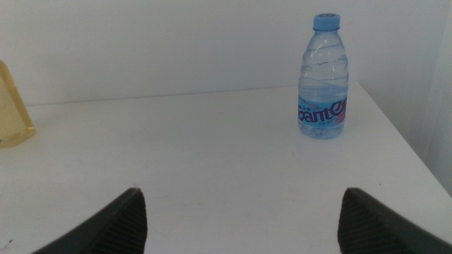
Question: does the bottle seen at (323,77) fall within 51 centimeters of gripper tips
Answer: yes

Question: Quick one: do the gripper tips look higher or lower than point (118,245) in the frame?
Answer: higher

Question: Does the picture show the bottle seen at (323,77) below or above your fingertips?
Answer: above

